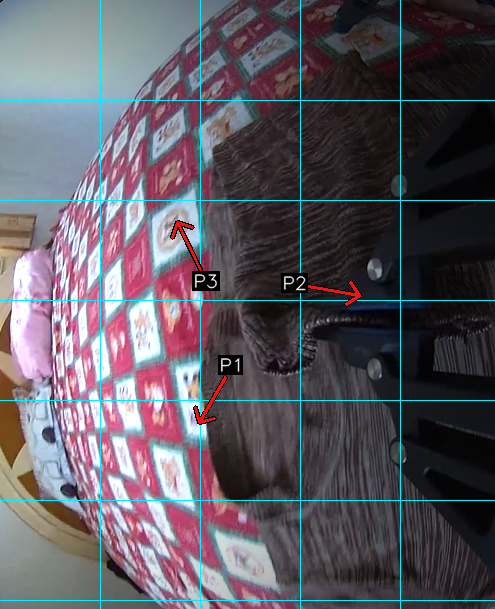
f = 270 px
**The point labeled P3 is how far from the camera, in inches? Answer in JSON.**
{"estimate_in": 11.1}

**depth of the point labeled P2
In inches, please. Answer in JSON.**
{"estimate_in": 3.3}

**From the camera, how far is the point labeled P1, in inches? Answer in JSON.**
{"estimate_in": 9.5}

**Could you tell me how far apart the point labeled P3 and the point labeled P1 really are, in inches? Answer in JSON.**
{"estimate_in": 8.3}

